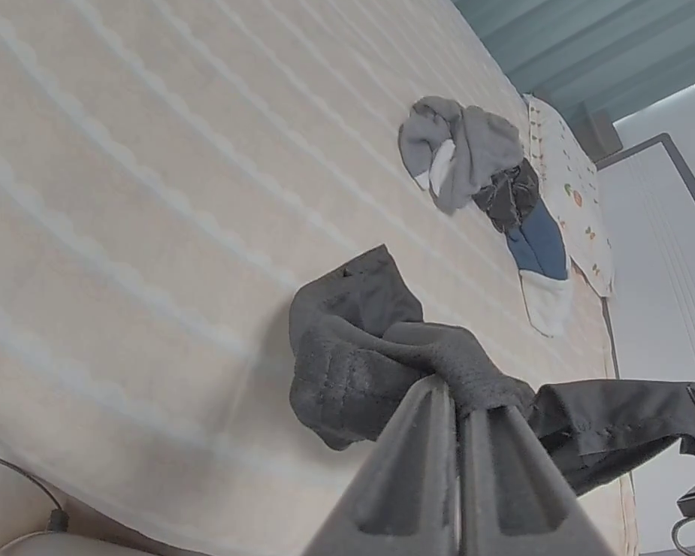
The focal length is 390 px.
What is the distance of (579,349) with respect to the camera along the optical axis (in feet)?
2.745

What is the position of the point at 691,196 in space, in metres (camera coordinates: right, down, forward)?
(1.124, -0.217, 0.941)

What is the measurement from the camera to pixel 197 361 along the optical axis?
30.0 centimetres

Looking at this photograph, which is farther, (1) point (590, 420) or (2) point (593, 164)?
(2) point (593, 164)

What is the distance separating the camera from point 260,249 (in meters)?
0.361

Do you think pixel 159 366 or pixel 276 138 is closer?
pixel 159 366

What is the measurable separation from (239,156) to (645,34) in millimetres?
1775

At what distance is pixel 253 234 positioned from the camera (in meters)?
0.360

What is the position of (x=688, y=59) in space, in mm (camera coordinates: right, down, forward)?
(1482, -915, 1089)

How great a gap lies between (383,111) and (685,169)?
1.225 metres

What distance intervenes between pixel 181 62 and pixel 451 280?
43.7 centimetres

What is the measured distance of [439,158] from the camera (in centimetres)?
58.0

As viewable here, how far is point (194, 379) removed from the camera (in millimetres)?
294

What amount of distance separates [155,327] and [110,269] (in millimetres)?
51

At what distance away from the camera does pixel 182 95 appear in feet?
1.101

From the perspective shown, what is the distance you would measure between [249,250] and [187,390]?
0.127 meters

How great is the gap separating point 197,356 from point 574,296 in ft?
3.142

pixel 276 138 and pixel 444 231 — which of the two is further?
pixel 444 231

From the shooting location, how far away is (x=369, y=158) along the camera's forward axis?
504mm

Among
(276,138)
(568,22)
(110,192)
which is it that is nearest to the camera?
(110,192)

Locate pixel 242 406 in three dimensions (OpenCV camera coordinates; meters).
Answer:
(-0.083, 0.101, 0.312)

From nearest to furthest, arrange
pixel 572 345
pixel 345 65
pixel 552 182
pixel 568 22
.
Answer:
pixel 345 65 < pixel 572 345 < pixel 552 182 < pixel 568 22

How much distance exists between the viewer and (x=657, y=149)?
1.142 metres
